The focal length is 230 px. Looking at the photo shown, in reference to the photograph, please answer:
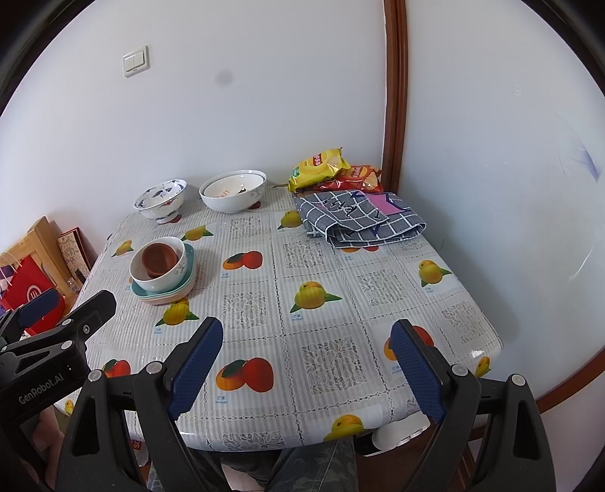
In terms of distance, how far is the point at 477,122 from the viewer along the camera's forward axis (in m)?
0.361

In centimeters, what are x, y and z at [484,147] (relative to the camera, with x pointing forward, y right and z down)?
(36.8, 40.0, -24.9)

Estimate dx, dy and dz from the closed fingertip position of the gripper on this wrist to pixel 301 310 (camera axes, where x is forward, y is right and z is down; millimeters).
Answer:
(239, -11, 48)

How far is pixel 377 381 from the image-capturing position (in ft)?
0.901

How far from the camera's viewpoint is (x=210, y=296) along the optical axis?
39.4cm

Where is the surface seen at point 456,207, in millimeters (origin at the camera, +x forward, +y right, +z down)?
(519, 395, -133)

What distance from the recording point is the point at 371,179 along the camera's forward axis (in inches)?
23.51

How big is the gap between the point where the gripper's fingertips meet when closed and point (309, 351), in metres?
0.210

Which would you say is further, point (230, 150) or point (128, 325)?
point (230, 150)

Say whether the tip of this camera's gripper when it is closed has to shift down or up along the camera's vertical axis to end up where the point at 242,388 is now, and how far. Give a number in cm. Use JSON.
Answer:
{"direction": "down", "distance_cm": 13.9}

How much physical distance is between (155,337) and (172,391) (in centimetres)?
34.4

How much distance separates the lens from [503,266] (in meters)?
0.387

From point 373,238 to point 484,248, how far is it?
28.9 cm

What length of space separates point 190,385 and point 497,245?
1.911 ft

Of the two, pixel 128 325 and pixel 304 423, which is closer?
pixel 304 423

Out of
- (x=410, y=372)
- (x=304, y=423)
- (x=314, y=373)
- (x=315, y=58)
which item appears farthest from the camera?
(x=315, y=58)

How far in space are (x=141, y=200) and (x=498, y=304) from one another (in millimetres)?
1022

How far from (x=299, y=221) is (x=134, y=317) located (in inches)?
16.95

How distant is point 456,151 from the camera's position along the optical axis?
1.510 ft

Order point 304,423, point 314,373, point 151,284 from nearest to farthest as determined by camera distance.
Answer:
point 304,423
point 314,373
point 151,284

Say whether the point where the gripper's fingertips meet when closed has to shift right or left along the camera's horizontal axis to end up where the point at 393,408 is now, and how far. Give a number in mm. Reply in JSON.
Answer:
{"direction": "right", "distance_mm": 111}

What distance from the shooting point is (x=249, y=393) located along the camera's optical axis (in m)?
0.266

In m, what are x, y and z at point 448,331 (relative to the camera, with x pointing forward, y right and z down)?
(0.320, 0.231, 0.121)

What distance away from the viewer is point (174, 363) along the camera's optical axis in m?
0.072

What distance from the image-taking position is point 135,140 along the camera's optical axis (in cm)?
53.2

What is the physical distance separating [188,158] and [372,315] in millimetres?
690
